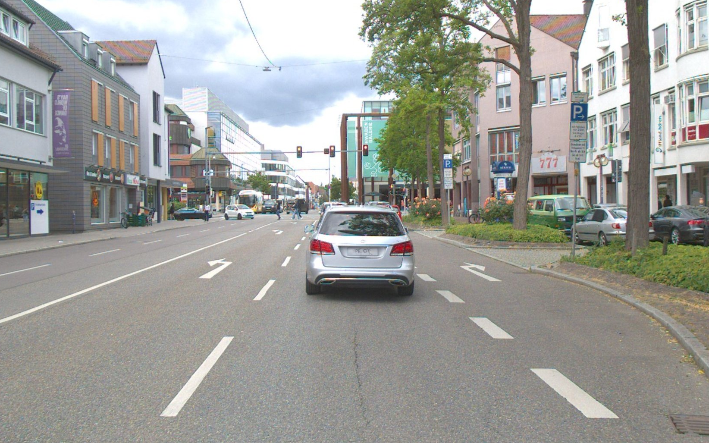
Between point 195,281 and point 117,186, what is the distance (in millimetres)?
32893

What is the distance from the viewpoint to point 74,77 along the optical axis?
3802 cm

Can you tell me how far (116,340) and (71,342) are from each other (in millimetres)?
463

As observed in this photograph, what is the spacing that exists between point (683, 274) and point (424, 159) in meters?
39.6

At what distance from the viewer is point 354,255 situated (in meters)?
10.8

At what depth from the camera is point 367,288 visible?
36.1 feet

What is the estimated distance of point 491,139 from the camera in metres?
59.0

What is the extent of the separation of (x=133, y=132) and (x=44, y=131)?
47.5 ft

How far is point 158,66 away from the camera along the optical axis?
5557 cm

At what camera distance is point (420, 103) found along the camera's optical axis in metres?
39.9

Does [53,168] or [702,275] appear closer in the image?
[702,275]

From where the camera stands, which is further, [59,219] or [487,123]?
[487,123]

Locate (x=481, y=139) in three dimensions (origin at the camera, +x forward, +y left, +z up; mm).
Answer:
(59502, -10909, 6718)

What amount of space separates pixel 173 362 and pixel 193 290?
5.58 metres

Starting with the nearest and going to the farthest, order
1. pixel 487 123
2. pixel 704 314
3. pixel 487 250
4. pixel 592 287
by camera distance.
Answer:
pixel 704 314, pixel 592 287, pixel 487 250, pixel 487 123

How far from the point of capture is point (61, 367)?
21.1ft

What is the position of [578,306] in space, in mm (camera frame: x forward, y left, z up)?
(10472, -3350, -1214)

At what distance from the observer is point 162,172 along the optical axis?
56.0m

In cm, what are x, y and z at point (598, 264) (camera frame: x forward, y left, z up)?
(1501, -526, -87)

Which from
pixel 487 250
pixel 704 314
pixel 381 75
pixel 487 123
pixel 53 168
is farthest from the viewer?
pixel 487 123

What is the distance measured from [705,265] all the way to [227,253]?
1363cm

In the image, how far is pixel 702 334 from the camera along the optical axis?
7.73 m

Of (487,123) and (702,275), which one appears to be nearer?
(702,275)
